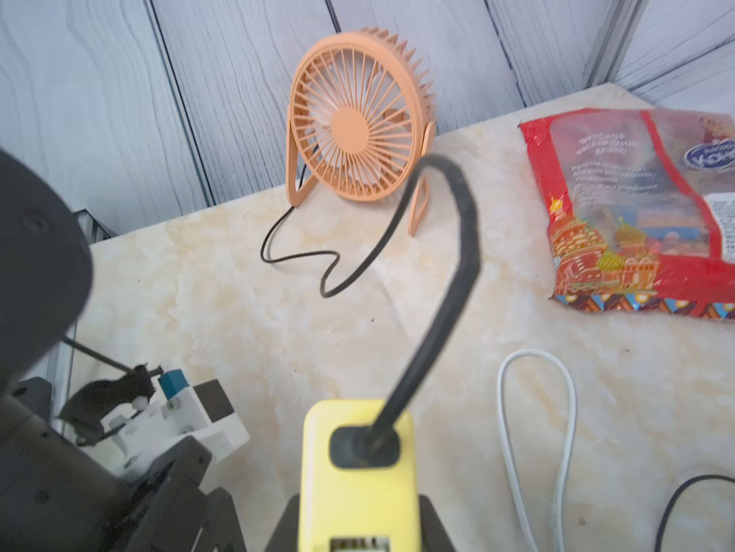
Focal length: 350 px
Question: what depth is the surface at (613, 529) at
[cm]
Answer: about 19.5 cm

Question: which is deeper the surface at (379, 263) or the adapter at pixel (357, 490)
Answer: the surface at (379, 263)

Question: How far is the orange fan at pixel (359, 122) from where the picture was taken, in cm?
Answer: about 31.7 cm

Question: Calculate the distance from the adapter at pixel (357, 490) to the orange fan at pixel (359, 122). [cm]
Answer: about 29.8 cm

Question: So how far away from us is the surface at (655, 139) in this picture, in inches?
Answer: about 12.9 in

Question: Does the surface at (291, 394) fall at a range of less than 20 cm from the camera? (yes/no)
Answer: no

